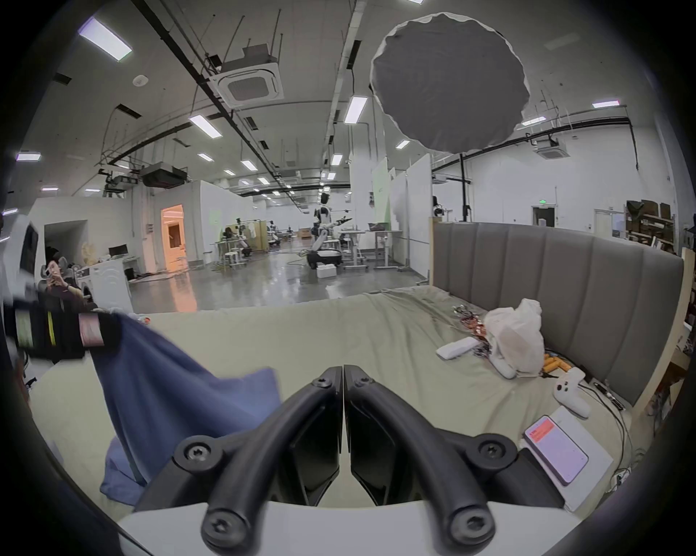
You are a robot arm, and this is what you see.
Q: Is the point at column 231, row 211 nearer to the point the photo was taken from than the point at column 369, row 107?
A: Nope
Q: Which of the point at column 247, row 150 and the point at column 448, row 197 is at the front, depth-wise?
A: The point at column 247, row 150
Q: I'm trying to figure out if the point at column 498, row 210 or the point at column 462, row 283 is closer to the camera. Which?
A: The point at column 462, row 283
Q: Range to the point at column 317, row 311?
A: About 87 cm
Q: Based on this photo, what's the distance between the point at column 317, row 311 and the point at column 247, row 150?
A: About 740 cm
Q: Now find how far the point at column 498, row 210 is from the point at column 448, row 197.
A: About 231 cm
